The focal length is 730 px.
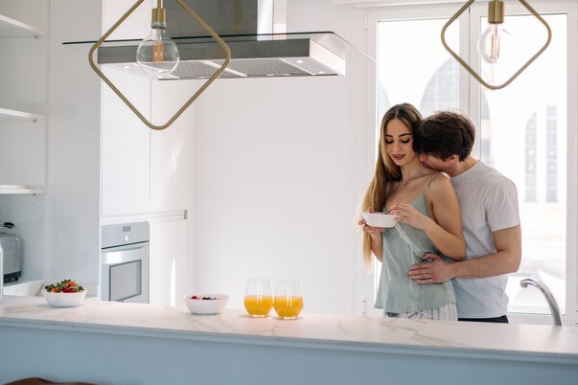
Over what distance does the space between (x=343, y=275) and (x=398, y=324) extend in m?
2.42

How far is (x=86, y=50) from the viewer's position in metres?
2.57

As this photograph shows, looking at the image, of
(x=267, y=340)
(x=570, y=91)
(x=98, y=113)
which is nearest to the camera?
(x=267, y=340)

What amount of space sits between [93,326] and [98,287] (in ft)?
4.27

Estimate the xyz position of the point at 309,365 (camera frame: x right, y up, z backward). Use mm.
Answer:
(61, -521, -2188)

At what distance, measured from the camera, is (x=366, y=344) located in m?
2.08

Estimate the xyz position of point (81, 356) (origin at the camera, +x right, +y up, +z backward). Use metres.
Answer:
(-0.69, -0.55, -2.41)

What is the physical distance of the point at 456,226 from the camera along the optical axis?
8.90ft

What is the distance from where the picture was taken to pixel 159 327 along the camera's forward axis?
7.47 ft

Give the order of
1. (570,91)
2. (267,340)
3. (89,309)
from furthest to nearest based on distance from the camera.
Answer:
(570,91) → (89,309) → (267,340)

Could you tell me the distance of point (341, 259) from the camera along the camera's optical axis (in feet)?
15.6

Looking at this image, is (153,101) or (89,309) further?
(153,101)

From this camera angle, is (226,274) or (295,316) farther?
(226,274)

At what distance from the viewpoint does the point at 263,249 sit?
490 centimetres

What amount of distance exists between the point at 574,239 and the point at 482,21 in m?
1.48

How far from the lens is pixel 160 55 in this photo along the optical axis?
72.1 inches

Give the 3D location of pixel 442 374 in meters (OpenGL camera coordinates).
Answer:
(0.44, -0.52, -2.07)

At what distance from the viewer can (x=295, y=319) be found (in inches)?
94.9

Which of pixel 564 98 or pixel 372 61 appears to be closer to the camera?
pixel 372 61

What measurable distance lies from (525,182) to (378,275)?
1.11m

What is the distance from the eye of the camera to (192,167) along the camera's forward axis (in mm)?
4864

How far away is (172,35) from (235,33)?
0.25 m

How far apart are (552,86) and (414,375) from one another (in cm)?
301
